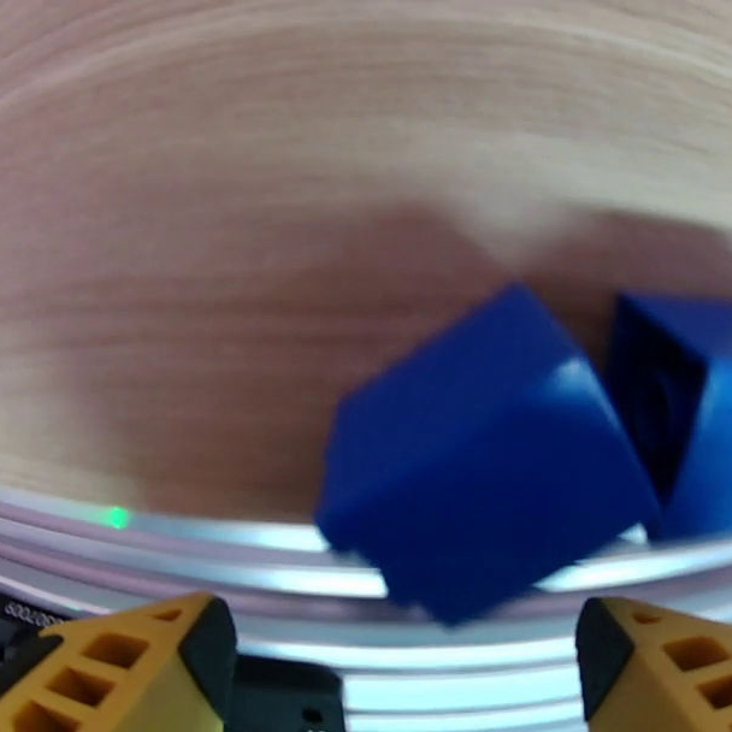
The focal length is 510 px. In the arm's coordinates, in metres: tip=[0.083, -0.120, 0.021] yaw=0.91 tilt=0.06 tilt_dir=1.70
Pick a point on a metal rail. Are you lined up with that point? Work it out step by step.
Metal rail: at (157, 543)
Spot straight below the gripper: (407, 561)
Offset right in the picture ≈ -0.069 m
Offset up in the picture ≈ -0.013 m (as if seen from straight overhead; perspective puts the point's pixel above the landing spot)
Picture right, in the arm's axes = (cos(yaw), sin(yaw)) = (cos(0.91), sin(0.91)) = (0.614, 0.790)
Picture up, in the arm's axes = (-sin(yaw), cos(yaw)) = (-0.790, 0.614)
Move = offset right × picture right + offset up × picture up = -0.069 × (0.614, 0.790) + (-0.013) × (-0.790, 0.614) = (-0.032, -0.062) m
Goal = tip + move = (0.083, -0.120) + (-0.032, -0.062) = (0.051, -0.182) m
Distance to move = √((-0.032)² + (-0.062)²) = 0.070 m
Lined up (within 0.02 m)? 0.070 ≥ 0.02, so no
